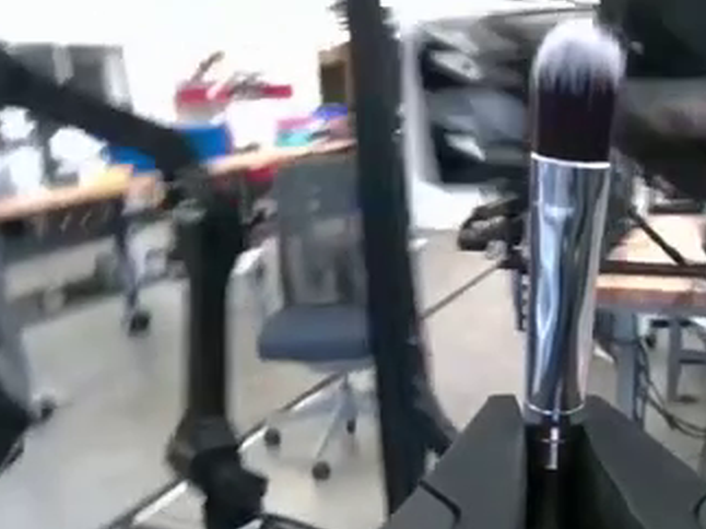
**Tell me which of the spot at pixel (508,243) and the spot at pixel (302,425) sits nearer to the lens.**
The spot at pixel (508,243)

**Estimate the distance between the camera and the spot at pixel (169,51). Don't use digits.**
Five hundred thirty-four centimetres

**Can you tell me whether the spot at pixel (265,29) or the spot at pixel (624,501) is closer to the camera?**
The spot at pixel (624,501)

**Is the distance from the camera to the spot at pixel (311,516) smaller than the distance from the camera to the spot at pixel (143,51)? True or false?**
True

